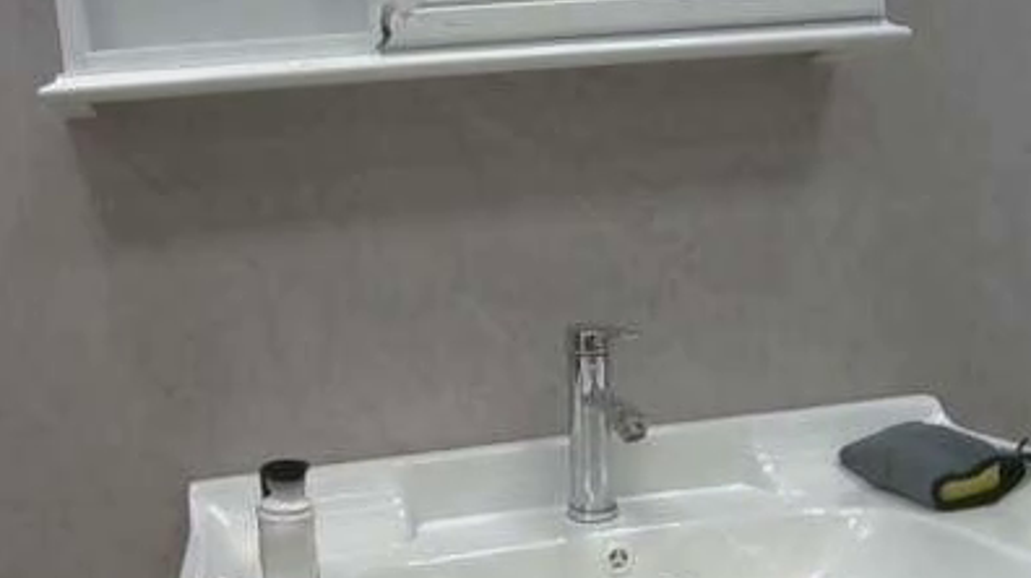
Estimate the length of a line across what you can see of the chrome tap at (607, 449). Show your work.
True size ≈ 18.8 cm
Edges: (607, 329), (607, 519)
Apparent size = 519 - 329 = 190 px
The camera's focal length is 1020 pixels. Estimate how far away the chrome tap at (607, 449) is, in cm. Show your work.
Distance = focal length * true size / apparent size = 1020 * 18.8 / 190 = 100.9 cm
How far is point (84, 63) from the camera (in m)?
0.866
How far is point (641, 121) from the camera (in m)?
1.034
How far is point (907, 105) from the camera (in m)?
1.072
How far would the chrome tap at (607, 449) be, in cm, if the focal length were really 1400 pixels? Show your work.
Distance = focal length * true size / apparent size = 1400 * 18.8 / 190 = 138.5 cm
